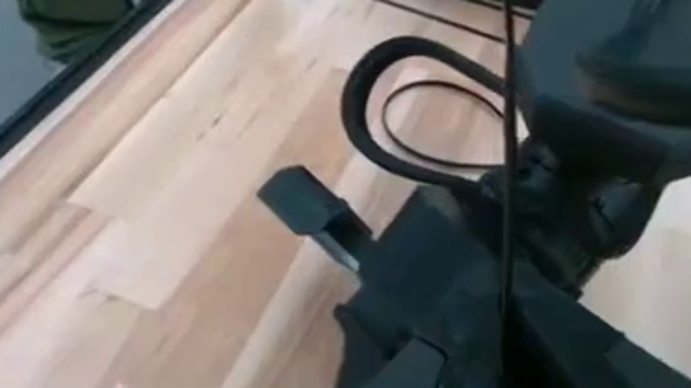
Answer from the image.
- What's the camera's distance to the spot at (86,106)? Answer in a sentence.
- That's 40.1 cm.
- the depth at the spot at (316,95)? Answer in a sentence.
- I'd say 39.7 cm.
- The spot at (73,257) vs the spot at (208,375): is the first one nearer the camera?
- No.
- Camera-wise, the spot at (318,223) or the spot at (257,116), which is closer? Tell me briefly.
- The spot at (318,223), by the look of it.
- Say the depth of the spot at (415,383). Tell me briefly.
- Maybe 6.3 cm.
- Estimate the true distance between the spot at (208,375) and the spot at (73,257). Answer in a sentence.
- It's about 10.2 cm.
